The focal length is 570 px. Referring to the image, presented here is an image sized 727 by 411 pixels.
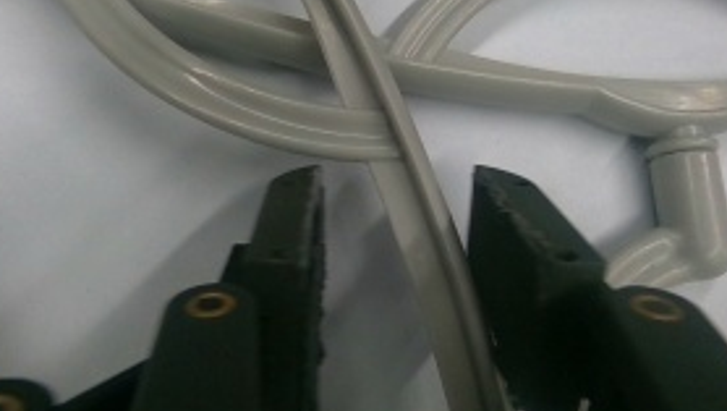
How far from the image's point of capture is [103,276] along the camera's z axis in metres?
0.11

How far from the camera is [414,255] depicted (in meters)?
0.09

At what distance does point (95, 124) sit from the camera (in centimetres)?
11.4

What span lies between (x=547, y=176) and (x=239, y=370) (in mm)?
69

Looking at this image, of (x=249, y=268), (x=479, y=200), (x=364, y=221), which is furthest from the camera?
(x=364, y=221)

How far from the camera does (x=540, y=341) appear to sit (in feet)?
0.24

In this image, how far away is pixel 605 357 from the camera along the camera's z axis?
6.6 cm

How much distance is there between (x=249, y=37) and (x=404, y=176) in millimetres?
37

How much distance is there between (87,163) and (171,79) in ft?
0.12

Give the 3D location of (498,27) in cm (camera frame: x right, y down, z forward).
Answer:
(3.0, -4.0, 12.5)

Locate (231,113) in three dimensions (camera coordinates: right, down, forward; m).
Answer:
(-0.021, -0.014, 0.087)

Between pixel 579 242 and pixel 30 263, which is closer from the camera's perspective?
pixel 579 242

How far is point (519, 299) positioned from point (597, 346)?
1.3cm

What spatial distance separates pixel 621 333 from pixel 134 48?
0.254 ft

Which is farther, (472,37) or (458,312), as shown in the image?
(472,37)

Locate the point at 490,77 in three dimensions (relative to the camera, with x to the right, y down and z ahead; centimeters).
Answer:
(2.2, -2.2, 9.8)

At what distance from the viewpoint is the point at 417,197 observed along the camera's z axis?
9.1 cm

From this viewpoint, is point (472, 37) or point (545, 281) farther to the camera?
point (472, 37)

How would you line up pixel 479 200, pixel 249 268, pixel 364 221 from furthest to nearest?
pixel 364 221, pixel 479 200, pixel 249 268

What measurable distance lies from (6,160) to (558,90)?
4.17 inches

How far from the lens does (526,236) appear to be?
0.251 ft

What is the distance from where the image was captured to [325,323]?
110mm

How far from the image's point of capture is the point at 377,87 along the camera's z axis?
9.2 centimetres
